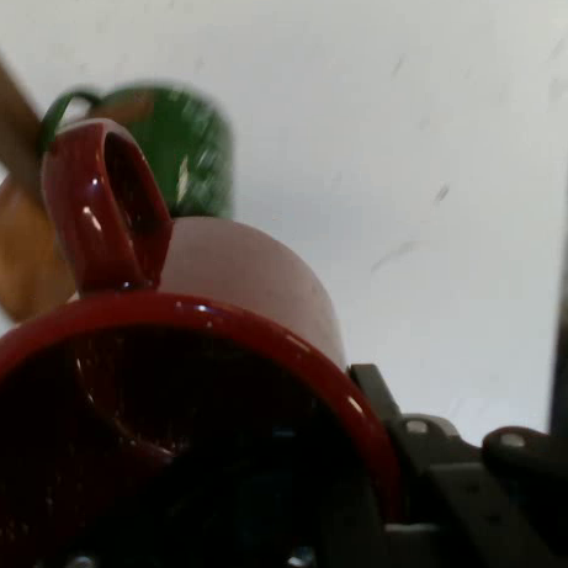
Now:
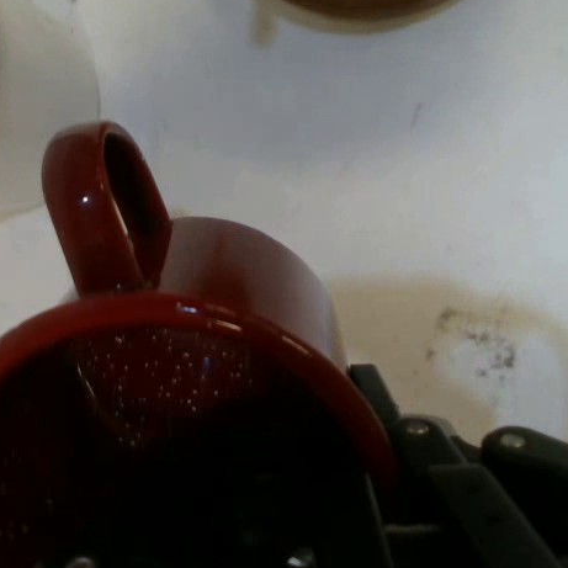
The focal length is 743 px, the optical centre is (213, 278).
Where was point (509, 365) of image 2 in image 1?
out of view
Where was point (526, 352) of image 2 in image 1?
out of view
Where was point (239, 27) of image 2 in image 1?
hidden
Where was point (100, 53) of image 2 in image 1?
out of view
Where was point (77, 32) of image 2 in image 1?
out of view
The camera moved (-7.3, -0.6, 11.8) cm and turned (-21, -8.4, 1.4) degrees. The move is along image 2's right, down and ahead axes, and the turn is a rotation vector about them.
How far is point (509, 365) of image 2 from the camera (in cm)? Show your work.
Same point in image 1: out of view, so can't triangulate
Depth ≈ 31.1 cm
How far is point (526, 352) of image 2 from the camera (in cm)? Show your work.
Same point in image 1: out of view, so can't triangulate
Depth ≈ 30.9 cm
